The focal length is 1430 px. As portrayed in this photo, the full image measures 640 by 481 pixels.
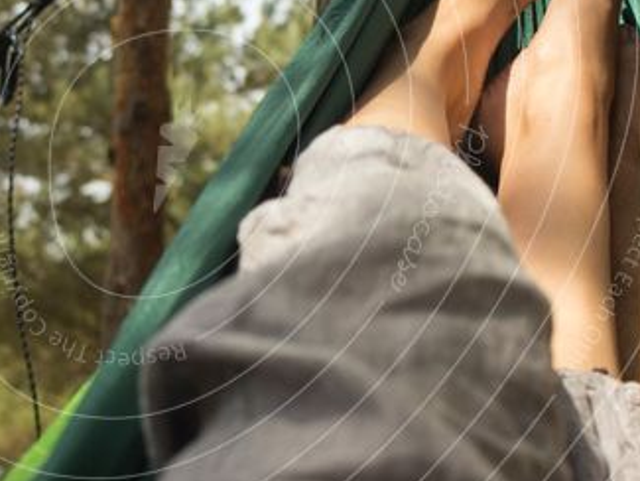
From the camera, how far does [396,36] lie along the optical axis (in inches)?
57.3

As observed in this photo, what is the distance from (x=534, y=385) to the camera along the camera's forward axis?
1.09 metres

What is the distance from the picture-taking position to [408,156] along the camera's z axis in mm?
1167

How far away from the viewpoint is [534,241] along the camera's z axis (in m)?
1.39

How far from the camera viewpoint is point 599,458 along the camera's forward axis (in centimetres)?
121

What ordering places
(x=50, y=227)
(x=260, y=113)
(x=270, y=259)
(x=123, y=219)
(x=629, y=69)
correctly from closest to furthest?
(x=270, y=259) < (x=260, y=113) < (x=629, y=69) < (x=123, y=219) < (x=50, y=227)

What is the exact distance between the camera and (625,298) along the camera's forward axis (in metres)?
1.42

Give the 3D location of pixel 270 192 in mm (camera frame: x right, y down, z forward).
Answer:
(-45, -44, 1299)

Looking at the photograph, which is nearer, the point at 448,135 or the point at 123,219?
the point at 448,135

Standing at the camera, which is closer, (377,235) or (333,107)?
(377,235)

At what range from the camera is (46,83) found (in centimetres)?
710

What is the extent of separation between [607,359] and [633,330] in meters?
0.07

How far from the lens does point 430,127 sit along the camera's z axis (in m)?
1.36

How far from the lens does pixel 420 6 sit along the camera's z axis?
1536mm

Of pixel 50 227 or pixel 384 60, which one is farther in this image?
pixel 50 227

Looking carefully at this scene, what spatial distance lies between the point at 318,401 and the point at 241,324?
0.25 ft

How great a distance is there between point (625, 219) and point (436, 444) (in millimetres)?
531

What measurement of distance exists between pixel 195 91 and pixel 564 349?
5.16 m

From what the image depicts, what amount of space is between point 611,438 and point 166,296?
0.39 meters

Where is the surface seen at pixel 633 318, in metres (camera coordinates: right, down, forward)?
(0.30, 0.07, 1.41)

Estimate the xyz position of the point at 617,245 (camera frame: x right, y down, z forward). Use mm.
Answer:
(295, 5, 1467)

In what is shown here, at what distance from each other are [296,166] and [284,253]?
156 millimetres

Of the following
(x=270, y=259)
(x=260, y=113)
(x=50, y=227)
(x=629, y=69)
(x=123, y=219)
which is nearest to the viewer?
(x=270, y=259)
